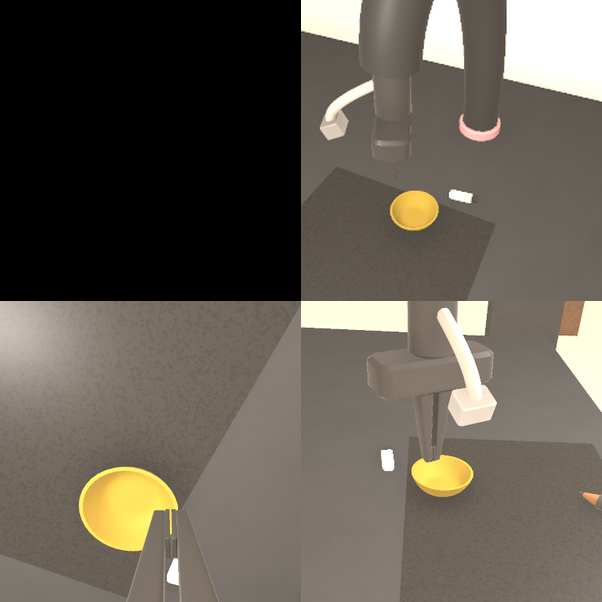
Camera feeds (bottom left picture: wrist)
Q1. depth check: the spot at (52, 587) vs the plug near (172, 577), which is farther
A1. The spot at (52, 587)

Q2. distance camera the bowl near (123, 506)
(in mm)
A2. Approximately 193 millimetres

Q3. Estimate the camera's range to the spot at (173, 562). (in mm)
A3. Approximately 208 millimetres

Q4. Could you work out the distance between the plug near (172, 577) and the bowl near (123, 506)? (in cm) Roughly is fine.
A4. Approximately 9 centimetres

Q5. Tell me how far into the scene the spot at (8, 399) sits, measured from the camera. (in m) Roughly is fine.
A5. Approximately 0.17 metres

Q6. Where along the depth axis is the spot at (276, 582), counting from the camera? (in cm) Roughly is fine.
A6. Approximately 22 centimetres

